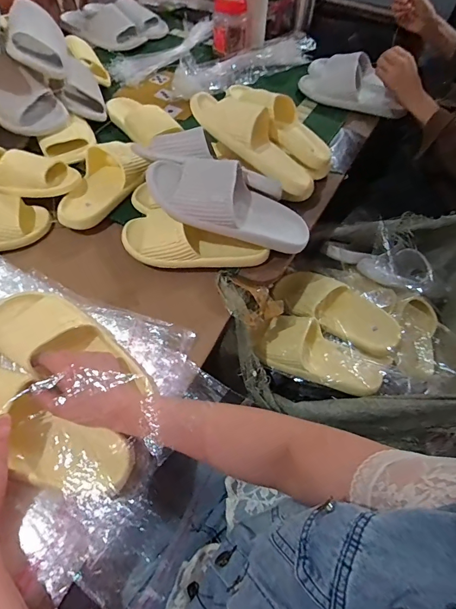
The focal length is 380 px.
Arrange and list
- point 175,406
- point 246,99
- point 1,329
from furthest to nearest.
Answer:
point 246,99
point 1,329
point 175,406

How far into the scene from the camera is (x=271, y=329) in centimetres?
71.5

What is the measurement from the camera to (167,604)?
0.455 m

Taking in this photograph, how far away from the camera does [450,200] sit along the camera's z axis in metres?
0.931

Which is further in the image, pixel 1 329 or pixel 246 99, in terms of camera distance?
pixel 246 99

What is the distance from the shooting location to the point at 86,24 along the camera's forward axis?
113.7 cm

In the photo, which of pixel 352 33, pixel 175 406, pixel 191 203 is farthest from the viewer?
pixel 352 33

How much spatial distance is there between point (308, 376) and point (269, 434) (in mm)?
249

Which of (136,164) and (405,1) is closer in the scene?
(136,164)

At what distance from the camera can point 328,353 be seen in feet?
2.258

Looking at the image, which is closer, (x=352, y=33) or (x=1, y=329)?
(x=1, y=329)

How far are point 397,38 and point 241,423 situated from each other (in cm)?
108.5

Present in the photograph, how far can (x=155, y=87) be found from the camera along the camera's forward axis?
3.236 ft

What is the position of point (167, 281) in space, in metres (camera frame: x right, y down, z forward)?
(-0.101, -0.038, 0.633)

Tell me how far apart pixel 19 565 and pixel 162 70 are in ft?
3.624

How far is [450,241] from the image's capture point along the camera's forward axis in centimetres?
78.5

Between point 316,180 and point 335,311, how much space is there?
10.80 inches

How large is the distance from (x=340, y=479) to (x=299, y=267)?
20.29 inches

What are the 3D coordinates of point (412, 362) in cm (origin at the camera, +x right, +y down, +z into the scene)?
(34.0, 10.6, 69.9)

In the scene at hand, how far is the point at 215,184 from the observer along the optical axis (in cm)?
59.2

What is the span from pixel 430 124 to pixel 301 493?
31.46 inches

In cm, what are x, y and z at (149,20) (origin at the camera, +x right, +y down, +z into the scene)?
(-23.4, -84.5, 113.3)

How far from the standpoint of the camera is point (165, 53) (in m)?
1.080
